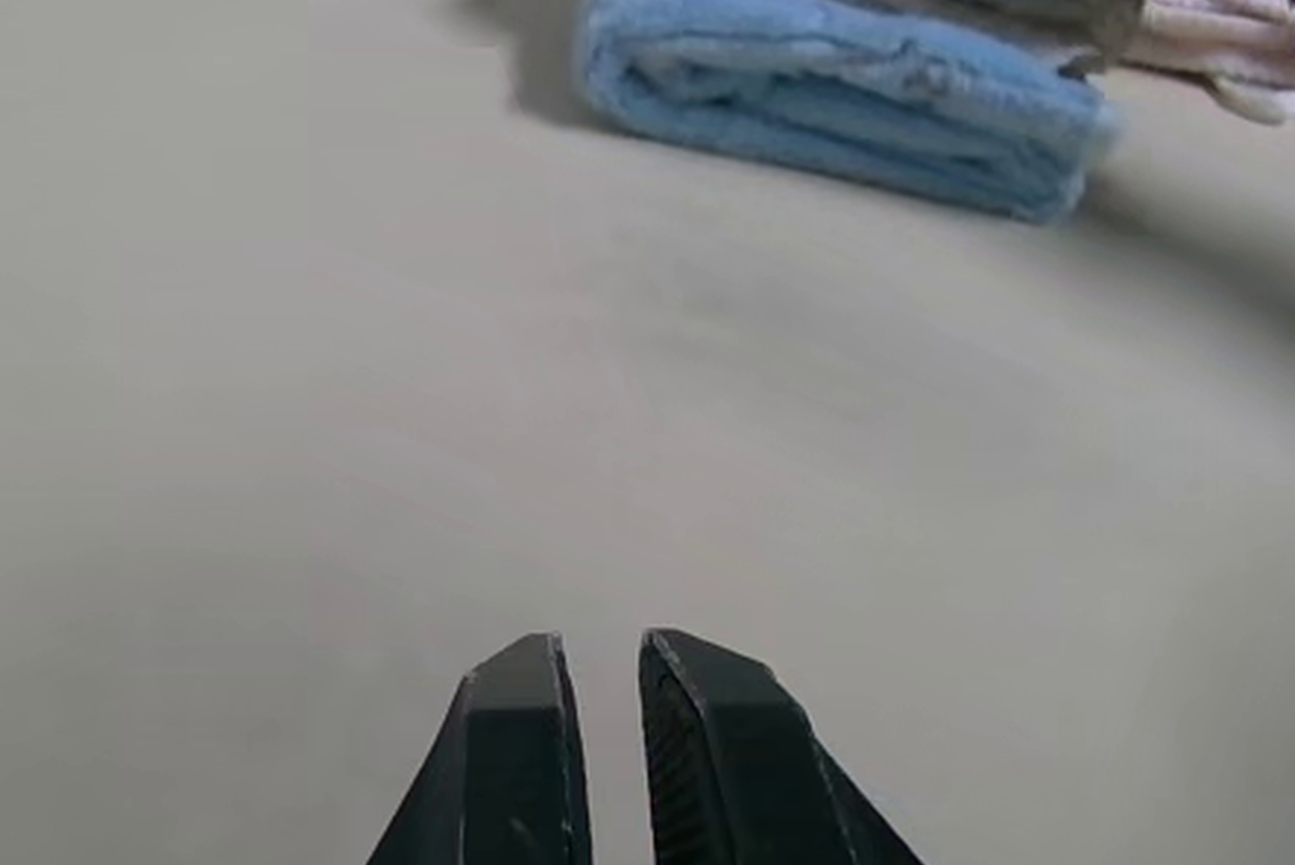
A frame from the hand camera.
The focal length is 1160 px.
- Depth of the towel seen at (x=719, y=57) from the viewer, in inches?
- Estimated at 13.0 in.
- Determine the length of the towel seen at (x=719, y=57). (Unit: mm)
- I'd guess 158 mm.
